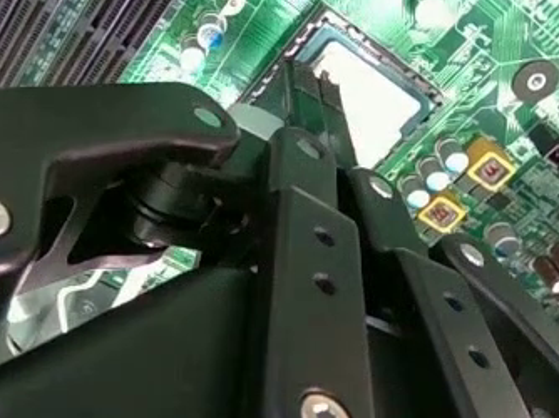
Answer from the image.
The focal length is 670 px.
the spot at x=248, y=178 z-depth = 4.7 in
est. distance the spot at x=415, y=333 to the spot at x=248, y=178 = 1.6 in
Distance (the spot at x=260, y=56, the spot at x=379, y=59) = 1.2 in
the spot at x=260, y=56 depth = 6.5 in
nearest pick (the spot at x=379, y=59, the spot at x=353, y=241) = the spot at x=353, y=241
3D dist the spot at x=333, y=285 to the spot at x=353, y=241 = 0.6 in
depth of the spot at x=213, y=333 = 3.1 in
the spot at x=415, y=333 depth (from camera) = 3.8 in
